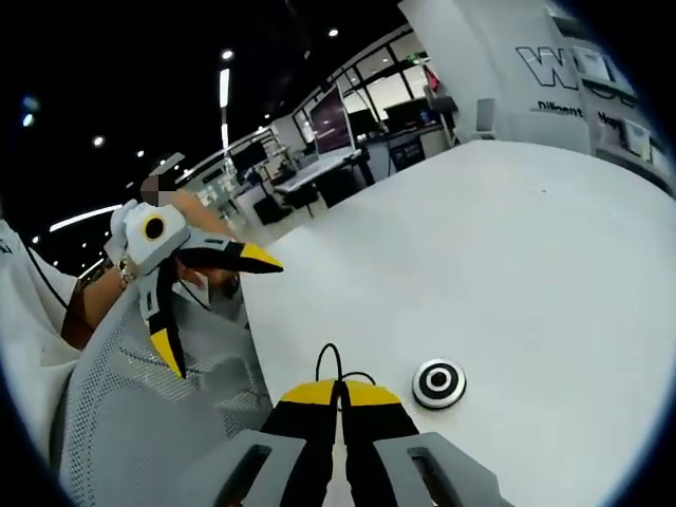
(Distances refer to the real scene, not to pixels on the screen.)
The Euclidean distance from point (173, 244) to point (320, 298) measures 20.2 cm.
Measured from the camera, point (527, 332) is 14.8 cm away.
From the lens, point (494, 228) is about 27.3 cm away.
The camera is separated from point (280, 134) by 409.8 cm.
Looking through the camera, point (477, 176) is about 43.5 cm away.
